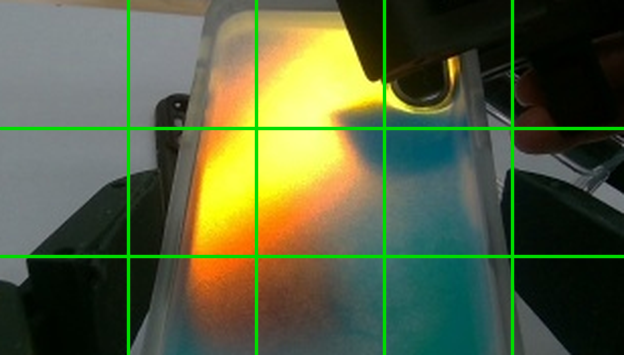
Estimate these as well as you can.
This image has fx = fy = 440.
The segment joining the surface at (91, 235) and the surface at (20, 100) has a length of 22.1 centimeters.
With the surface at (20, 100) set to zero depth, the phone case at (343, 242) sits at -15.3 centimeters.
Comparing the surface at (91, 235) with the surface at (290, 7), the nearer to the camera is the surface at (91, 235).
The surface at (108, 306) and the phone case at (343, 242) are 4.4 centimeters apart.
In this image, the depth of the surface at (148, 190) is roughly 8.7 centimeters.
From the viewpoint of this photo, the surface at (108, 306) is 6.9 centimeters away.
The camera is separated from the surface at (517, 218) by 9.3 centimeters.
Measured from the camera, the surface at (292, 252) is 8.7 centimeters away.
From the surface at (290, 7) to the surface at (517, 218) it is 7.3 centimeters.
